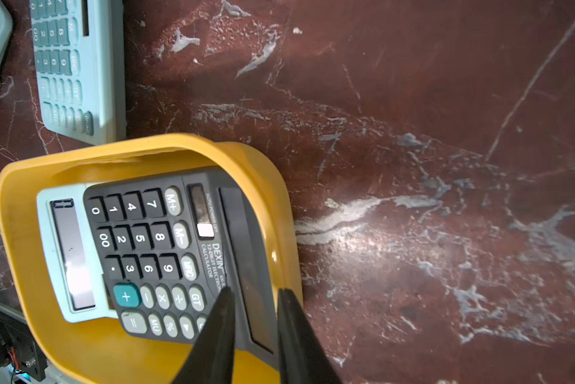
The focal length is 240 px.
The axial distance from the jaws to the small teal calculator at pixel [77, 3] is 0.149 m.
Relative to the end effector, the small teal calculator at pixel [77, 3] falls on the left.
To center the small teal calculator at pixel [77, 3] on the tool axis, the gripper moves 0.134 m left and 0.105 m up.
